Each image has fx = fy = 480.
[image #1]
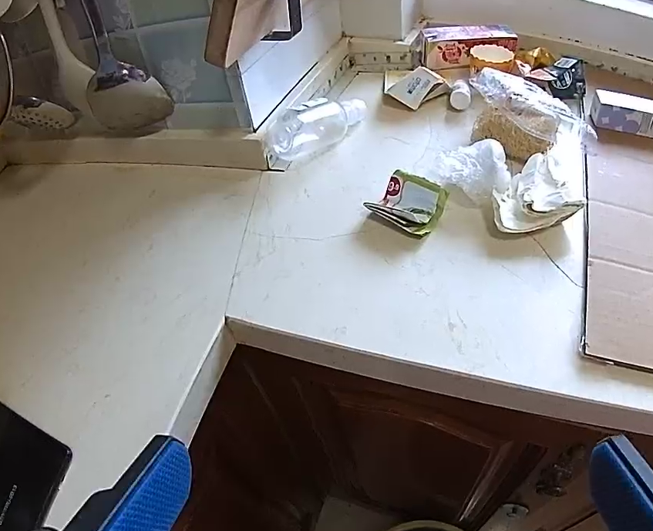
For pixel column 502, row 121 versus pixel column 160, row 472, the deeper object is pixel column 502, row 121.
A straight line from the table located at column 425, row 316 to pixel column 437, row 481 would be 33.1 cm long.
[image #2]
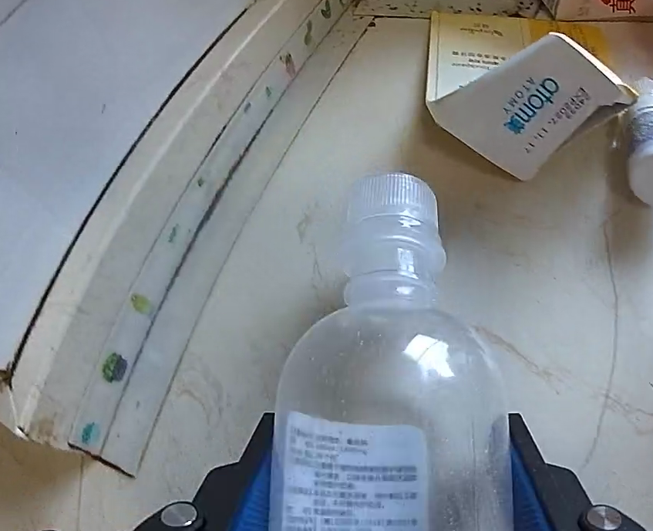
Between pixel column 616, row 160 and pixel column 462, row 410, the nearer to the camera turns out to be pixel column 462, row 410.
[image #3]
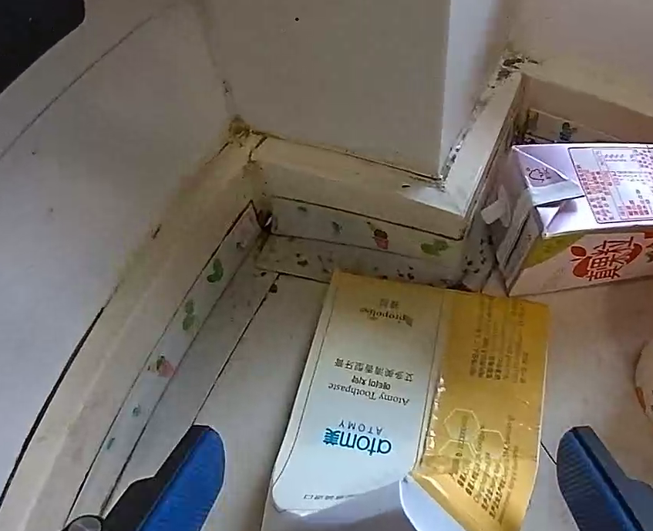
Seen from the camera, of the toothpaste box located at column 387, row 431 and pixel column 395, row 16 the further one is the toothpaste box located at column 387, row 431.
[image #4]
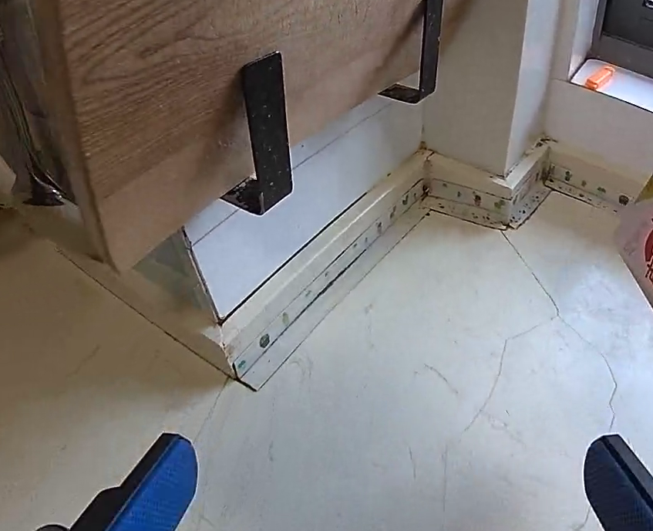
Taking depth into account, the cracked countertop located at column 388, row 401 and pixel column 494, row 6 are 30.4 cm apart.
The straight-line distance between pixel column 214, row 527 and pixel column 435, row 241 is 29.0 cm.
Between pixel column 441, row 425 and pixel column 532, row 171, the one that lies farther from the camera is pixel column 532, row 171.
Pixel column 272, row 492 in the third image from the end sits 9.1 cm from the camera.
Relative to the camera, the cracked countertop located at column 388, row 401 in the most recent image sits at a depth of 30.5 cm.
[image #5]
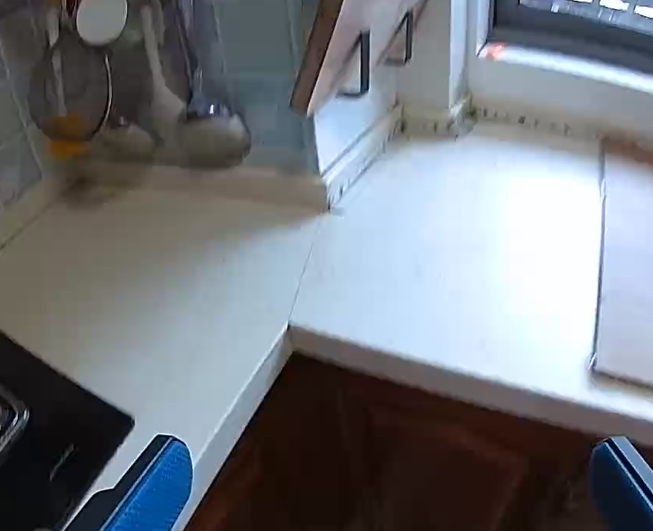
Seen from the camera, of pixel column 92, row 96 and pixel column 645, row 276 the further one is pixel column 92, row 96.
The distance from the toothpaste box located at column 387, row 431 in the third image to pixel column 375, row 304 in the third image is 5.0 cm.
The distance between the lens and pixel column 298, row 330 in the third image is 18.7 cm.
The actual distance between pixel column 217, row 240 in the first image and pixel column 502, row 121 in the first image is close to 30.6 cm.
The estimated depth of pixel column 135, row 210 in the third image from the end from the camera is 17.3 cm.
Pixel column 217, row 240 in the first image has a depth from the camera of 44.5 cm.
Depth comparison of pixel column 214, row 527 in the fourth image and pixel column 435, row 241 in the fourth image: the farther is pixel column 435, row 241 in the fourth image.
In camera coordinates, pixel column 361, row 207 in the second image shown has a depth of 12.9 cm.
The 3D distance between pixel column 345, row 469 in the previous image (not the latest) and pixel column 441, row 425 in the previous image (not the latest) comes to 6.8 cm.
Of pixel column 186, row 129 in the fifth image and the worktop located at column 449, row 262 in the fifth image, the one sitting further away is pixel column 186, row 129 in the fifth image.
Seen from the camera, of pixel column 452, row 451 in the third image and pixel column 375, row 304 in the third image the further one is pixel column 375, row 304 in the third image.
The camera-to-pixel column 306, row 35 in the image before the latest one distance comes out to 19.5 cm.
